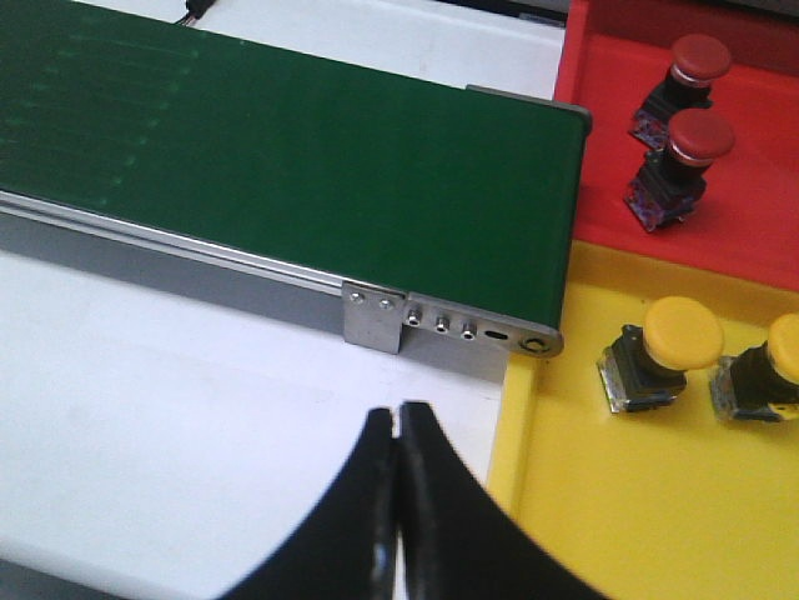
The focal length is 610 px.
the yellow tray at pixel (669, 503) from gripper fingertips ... 27 cm.
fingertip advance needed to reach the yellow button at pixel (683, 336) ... 17 cm.
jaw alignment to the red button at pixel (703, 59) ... Right by 19 cm; up by 7 cm.
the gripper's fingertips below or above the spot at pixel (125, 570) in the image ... Above.
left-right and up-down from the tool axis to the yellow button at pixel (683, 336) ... Right by 13 cm; down by 5 cm.
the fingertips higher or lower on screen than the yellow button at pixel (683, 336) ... Lower.
